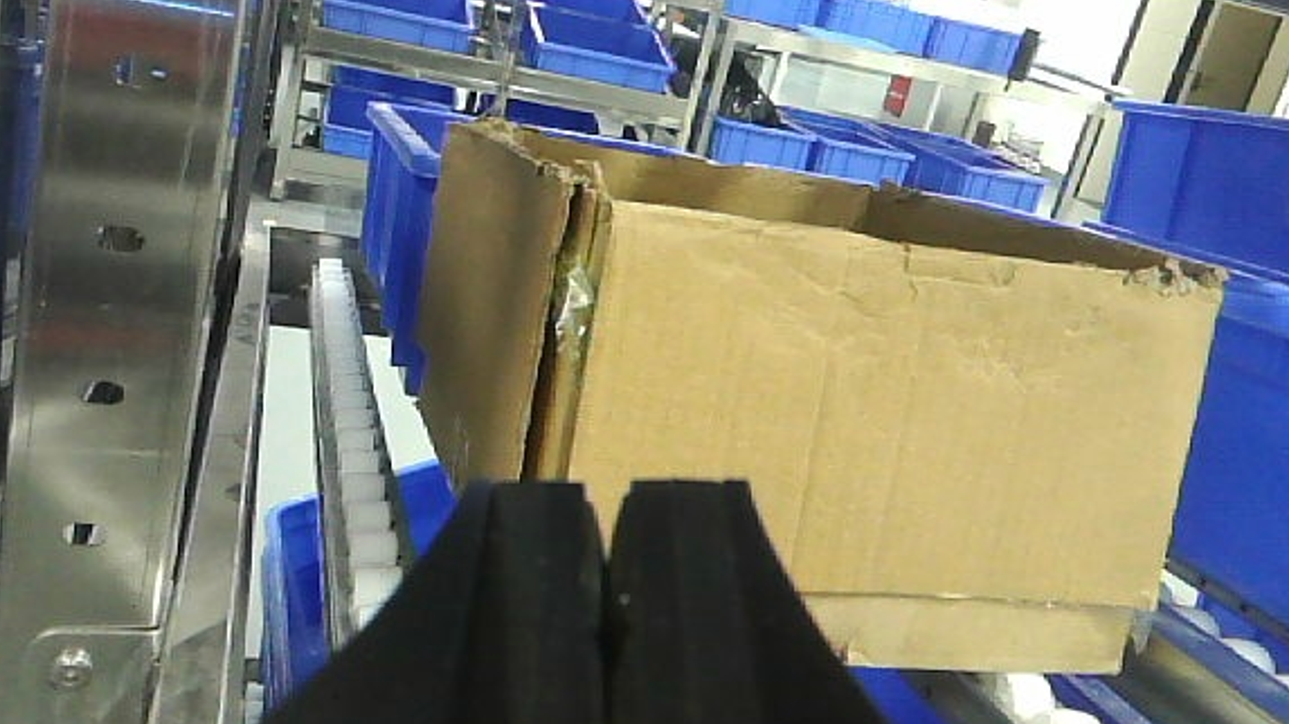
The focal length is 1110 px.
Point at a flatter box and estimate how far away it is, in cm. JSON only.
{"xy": [950, 387], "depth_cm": 48.3}
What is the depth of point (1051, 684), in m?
0.582
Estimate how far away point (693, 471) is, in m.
0.450
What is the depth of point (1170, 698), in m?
0.587
